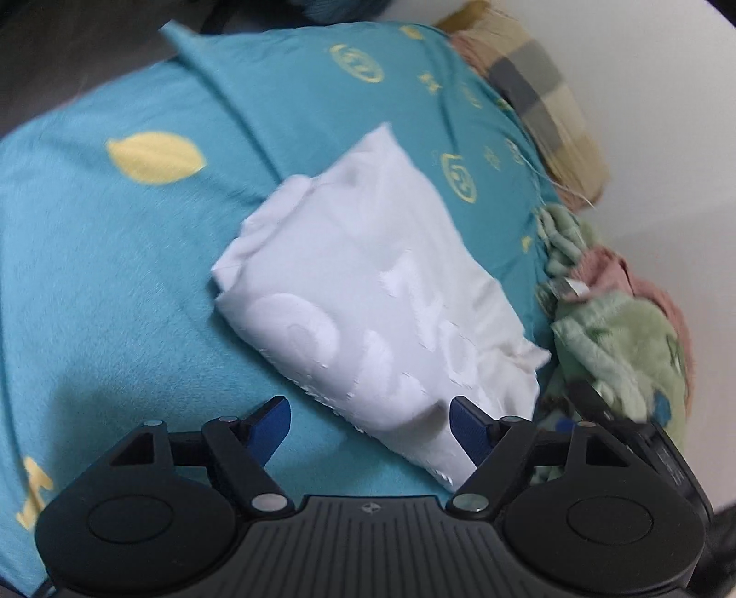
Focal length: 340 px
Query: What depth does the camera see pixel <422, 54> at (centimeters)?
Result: ~50.9 centimeters
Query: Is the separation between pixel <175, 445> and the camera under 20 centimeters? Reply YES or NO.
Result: YES
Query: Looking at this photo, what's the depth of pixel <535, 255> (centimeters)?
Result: ~60.9 centimeters
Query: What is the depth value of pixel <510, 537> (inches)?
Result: ~1.9 inches
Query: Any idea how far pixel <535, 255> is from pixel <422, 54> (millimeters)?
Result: ~455 millimeters
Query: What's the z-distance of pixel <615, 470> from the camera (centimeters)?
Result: ~6.1 centimeters
